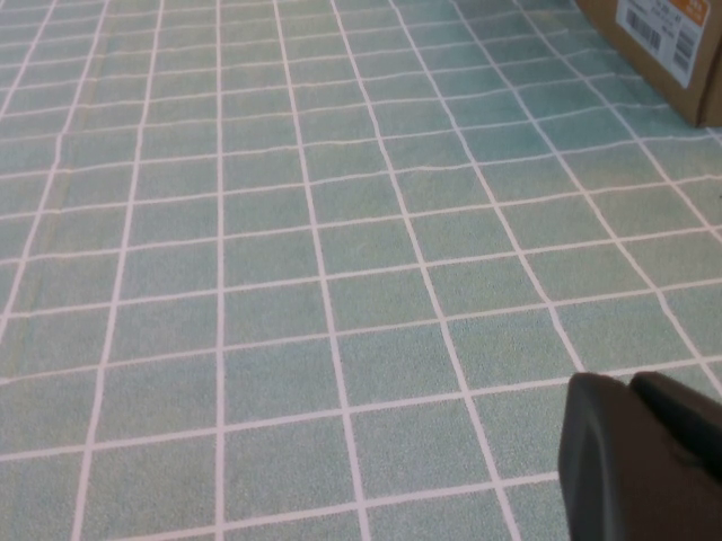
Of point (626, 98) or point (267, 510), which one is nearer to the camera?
point (267, 510)

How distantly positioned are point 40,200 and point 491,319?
250 mm

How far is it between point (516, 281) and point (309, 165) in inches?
5.65

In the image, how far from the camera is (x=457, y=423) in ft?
0.83

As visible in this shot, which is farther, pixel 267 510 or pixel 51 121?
pixel 51 121

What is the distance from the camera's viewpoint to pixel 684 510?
7.2 centimetres

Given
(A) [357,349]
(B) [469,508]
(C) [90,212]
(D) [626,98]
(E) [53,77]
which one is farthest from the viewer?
(E) [53,77]

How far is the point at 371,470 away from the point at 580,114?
0.904 feet

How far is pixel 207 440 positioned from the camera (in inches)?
10.01

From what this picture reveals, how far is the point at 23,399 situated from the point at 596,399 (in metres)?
0.24

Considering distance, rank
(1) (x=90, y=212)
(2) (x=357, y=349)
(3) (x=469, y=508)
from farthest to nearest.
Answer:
1. (1) (x=90, y=212)
2. (2) (x=357, y=349)
3. (3) (x=469, y=508)

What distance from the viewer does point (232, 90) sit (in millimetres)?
463

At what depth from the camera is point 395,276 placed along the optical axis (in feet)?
1.04

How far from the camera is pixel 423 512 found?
0.749 feet

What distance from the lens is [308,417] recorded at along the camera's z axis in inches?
10.22

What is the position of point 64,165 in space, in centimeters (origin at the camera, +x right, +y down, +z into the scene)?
(-16.9, -6.7, 39.7)

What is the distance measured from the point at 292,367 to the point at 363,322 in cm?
3.8

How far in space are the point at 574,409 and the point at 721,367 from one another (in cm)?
19.9

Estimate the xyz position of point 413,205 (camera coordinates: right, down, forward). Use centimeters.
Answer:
(3.0, -3.9, 35.7)

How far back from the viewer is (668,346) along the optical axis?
0.28 meters

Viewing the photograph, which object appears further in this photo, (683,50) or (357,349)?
(683,50)

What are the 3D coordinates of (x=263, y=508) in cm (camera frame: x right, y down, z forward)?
(-3.2, 7.8, 23.2)

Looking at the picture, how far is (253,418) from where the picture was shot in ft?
0.85
